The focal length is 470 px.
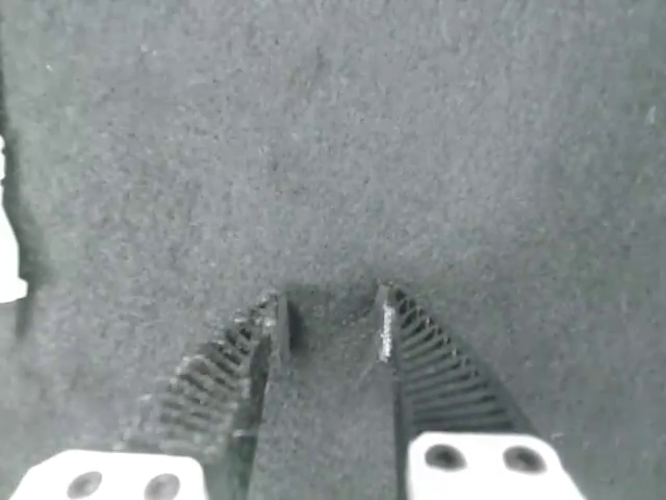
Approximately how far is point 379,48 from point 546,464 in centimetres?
11.0

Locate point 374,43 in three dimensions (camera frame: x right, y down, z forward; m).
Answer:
(0.013, -0.057, 0.134)

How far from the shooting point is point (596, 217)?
0.458ft

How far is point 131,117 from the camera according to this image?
0.456ft

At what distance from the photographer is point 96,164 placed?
5.55 inches

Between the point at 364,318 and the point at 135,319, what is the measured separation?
0.071 meters

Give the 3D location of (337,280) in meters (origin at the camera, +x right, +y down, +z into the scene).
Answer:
(0.003, 0.011, 0.145)

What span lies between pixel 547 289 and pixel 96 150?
0.141 m

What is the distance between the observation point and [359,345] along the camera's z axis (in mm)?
148

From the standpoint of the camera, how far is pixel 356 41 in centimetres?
13.4

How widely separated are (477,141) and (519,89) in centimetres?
1.8

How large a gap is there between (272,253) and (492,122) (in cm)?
7.5

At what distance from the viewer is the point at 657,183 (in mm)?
138

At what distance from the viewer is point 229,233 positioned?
0.143 m

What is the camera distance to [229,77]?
0.137 meters

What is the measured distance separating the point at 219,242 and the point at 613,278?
4.68 inches

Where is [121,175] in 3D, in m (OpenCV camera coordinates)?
(-0.061, -0.020, 0.141)

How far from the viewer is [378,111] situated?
13.8 centimetres
